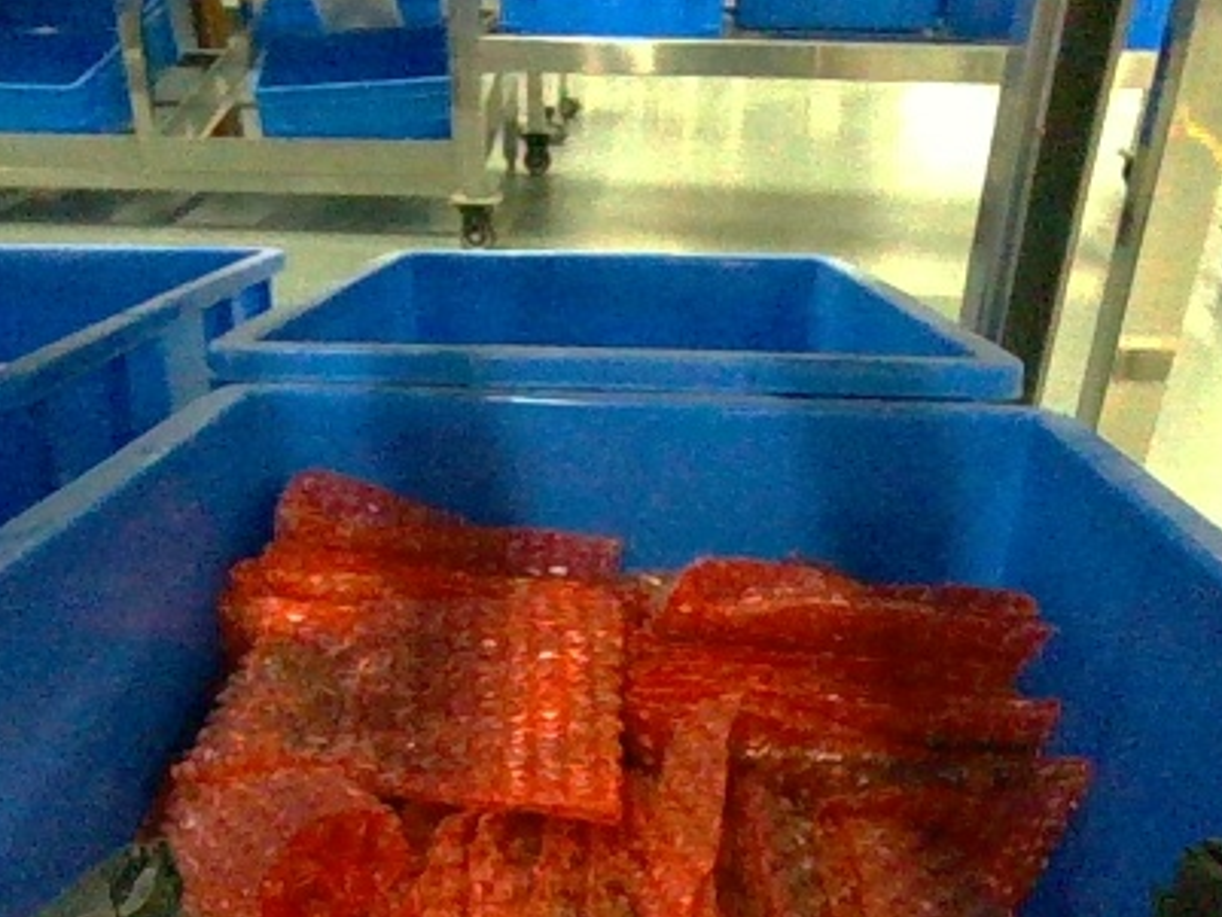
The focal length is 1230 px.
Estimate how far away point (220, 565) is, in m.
0.47
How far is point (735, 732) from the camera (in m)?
0.41
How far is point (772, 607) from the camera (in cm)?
42.1
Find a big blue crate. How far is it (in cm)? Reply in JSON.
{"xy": [483, 293], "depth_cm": 94.8}
